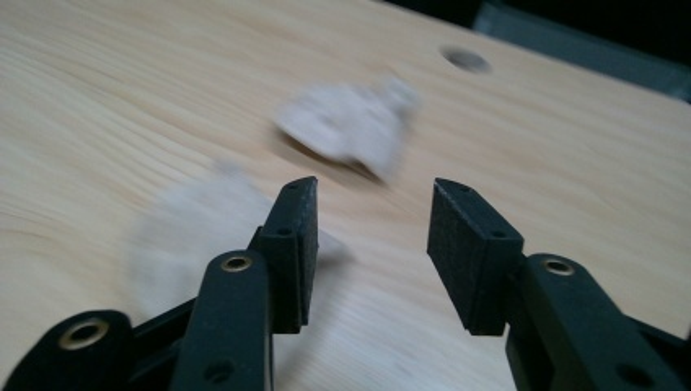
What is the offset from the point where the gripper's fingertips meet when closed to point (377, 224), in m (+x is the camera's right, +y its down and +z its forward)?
(0.010, 0.010, 0.093)

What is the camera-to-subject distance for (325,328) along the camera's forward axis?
0.159m

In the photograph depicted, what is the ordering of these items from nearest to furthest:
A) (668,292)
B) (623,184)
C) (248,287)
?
(248,287), (668,292), (623,184)

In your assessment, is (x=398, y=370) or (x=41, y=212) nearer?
(x=398, y=370)

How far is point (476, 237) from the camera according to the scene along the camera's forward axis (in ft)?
0.246

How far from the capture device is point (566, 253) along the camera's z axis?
0.215 metres

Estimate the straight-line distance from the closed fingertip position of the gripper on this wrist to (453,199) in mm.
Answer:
30

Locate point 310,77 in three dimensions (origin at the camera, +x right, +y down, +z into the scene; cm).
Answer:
(-3.0, -10.3, 30.8)

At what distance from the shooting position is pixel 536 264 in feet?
0.225

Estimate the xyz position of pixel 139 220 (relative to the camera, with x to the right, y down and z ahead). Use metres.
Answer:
(-0.106, 0.013, 0.182)

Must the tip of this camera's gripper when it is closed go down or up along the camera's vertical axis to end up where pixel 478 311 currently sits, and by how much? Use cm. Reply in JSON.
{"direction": "down", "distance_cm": 1.9}

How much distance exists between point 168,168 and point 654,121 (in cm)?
45.7

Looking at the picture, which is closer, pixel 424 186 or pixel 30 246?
pixel 30 246

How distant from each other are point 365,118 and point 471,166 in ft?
0.286

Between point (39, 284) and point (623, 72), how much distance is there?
2.767ft

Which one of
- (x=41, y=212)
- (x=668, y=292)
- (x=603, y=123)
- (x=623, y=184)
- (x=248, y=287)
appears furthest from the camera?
(x=603, y=123)

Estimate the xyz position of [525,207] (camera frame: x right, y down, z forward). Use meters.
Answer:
(0.121, 0.008, 0.237)

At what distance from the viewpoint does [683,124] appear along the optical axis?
369 mm

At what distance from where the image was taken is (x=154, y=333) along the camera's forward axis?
0.200ft

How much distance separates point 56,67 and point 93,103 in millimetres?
58

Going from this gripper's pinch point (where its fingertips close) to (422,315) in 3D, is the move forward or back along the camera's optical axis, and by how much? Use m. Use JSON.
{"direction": "forward", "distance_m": 0.058}

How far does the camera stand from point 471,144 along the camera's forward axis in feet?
0.912

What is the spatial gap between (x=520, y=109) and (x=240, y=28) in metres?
0.284

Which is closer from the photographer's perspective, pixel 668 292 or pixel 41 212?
pixel 41 212

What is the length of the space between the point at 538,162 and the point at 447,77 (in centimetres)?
12.8

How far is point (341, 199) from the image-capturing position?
0.703 feet

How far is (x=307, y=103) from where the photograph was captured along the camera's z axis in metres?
0.242
